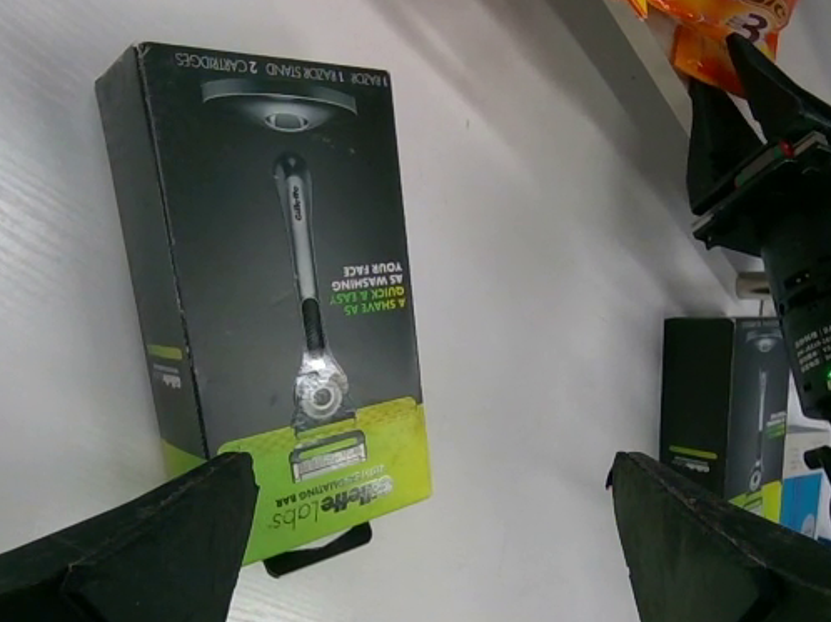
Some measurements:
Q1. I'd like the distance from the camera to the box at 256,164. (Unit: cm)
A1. The z-distance from the camera to the box at 256,164 is 22.5cm.

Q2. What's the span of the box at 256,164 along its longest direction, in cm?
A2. The maximum extent of the box at 256,164 is roughly 17.7cm.

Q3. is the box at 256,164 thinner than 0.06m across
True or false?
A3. false

